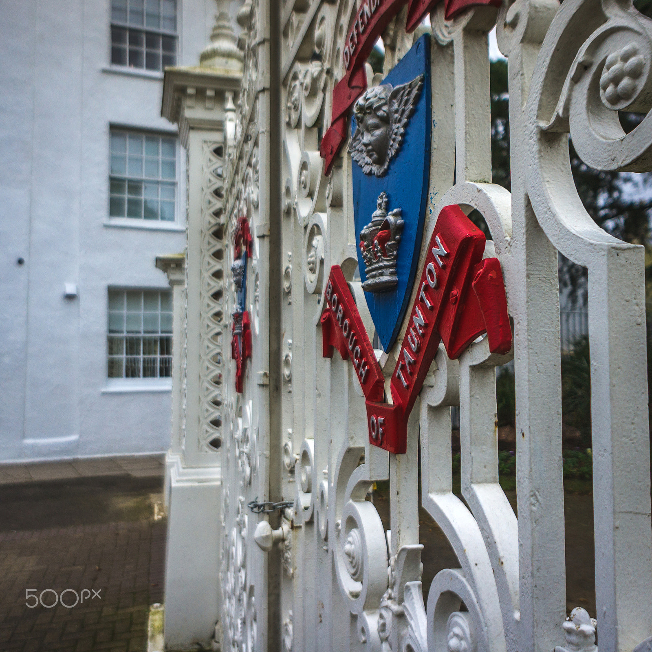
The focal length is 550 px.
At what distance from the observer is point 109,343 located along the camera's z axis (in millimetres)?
10523

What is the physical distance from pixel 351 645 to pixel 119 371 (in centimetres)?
1025

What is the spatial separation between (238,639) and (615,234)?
13.3ft

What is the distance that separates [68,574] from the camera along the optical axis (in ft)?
16.6

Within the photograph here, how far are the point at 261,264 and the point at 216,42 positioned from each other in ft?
9.23

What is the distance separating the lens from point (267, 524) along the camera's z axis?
1700 mm

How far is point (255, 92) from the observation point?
80.7 inches

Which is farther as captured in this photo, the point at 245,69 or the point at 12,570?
the point at 12,570

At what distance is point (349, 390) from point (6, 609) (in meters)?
4.62

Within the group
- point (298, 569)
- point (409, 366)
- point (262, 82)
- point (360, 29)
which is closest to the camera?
point (409, 366)

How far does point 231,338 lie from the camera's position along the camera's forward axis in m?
3.11

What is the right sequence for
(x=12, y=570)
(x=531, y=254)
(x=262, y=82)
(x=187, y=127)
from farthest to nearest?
(x=12, y=570), (x=187, y=127), (x=262, y=82), (x=531, y=254)

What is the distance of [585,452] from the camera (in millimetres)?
6039

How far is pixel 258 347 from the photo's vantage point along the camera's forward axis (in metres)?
2.00

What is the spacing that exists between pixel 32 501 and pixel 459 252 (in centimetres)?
812

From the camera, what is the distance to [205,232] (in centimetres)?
402

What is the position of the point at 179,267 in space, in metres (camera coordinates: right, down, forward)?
(-1.71, -0.69, 6.44)

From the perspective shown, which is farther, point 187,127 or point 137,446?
point 137,446

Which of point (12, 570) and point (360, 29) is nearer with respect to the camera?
point (360, 29)

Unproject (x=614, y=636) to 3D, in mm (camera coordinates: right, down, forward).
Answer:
(269, 290, 516)

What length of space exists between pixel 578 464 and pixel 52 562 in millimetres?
5391

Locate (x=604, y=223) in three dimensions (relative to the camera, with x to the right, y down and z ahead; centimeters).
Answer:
(218, -80, 434)

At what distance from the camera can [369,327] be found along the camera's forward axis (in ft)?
3.72
